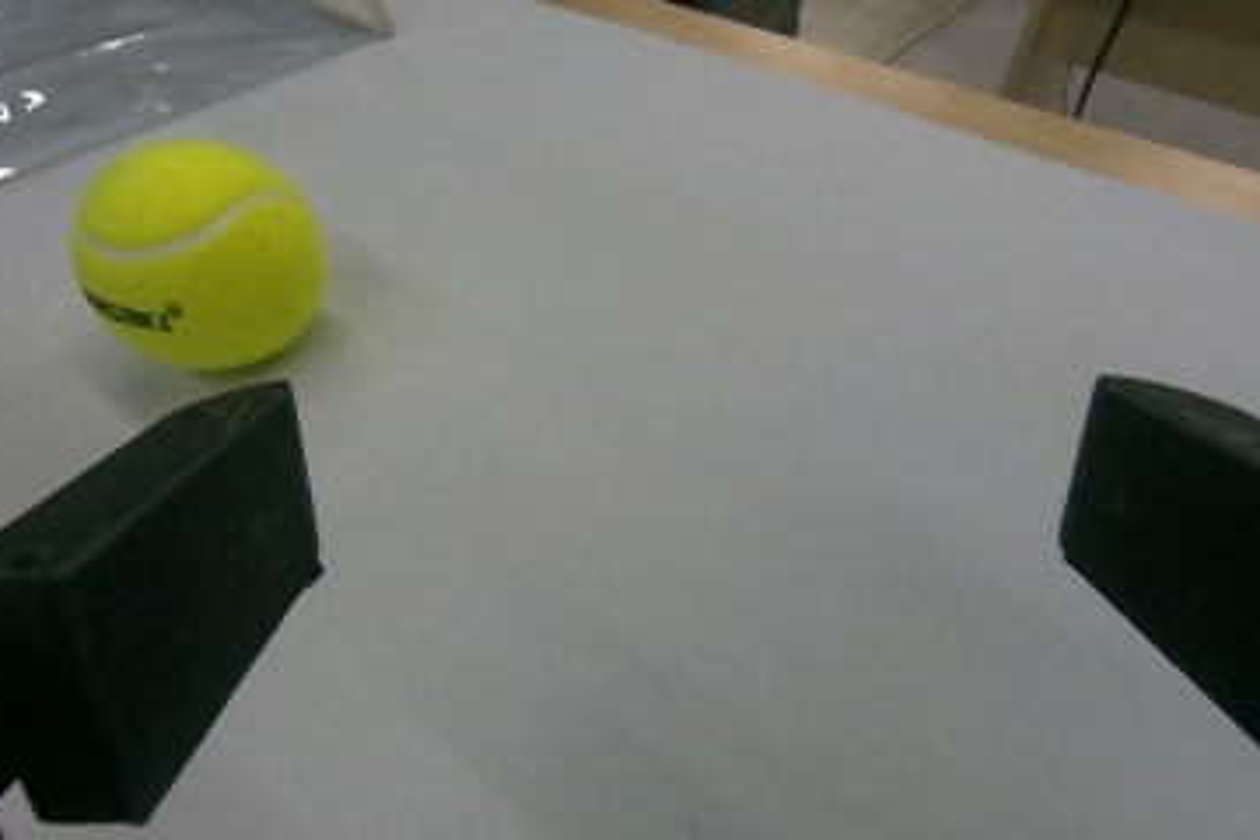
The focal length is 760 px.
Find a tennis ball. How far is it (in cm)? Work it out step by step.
Position in the image: (197, 236)
Opposite edges: (197, 141), (197, 369)
Span in the image = 369 − 141 = 228 px
True span ≈ 6.2 cm
Distance from the camera = focal length × true span / span in the image = 760 × 6.2 / 228 = 20.7 cm
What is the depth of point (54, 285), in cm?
26.6
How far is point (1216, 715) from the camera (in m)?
0.166
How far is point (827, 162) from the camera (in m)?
0.330
